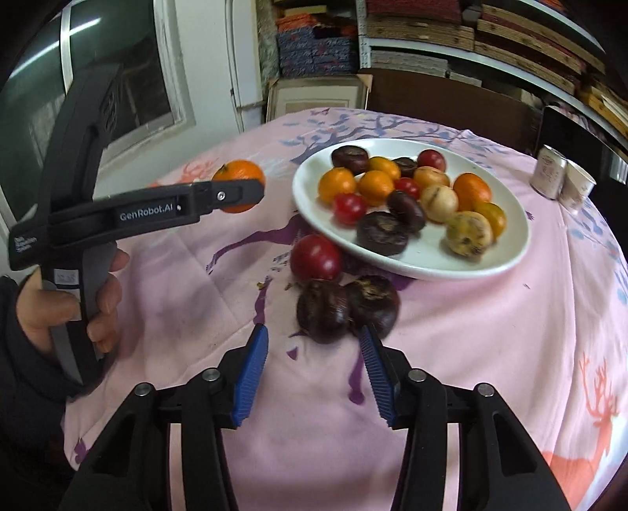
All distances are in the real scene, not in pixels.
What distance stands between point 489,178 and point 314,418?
0.324 m

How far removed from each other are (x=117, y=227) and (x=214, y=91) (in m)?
1.426

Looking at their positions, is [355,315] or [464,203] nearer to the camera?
[355,315]

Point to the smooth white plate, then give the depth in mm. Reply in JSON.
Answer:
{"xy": [463, 260], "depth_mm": 179}

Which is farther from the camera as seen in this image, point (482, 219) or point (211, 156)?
point (211, 156)

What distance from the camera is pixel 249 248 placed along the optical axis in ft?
0.721

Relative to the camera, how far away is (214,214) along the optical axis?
0.849 ft

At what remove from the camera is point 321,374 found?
0.138 meters

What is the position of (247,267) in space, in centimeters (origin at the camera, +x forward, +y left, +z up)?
(20.3, 5.8, 0.0)

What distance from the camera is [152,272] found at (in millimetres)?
201

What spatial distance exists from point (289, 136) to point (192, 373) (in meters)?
0.449

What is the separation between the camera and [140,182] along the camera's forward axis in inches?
36.48

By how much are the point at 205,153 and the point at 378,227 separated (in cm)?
40.5

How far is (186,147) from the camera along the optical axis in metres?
1.056

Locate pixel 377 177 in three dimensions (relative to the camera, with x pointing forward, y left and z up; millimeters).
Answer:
(217, -60, 88)

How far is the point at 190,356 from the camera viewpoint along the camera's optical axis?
0.477 feet

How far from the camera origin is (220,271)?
7.94 inches

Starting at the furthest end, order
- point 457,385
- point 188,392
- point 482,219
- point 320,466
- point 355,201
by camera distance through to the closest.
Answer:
point 355,201 → point 482,219 → point 457,385 → point 320,466 → point 188,392
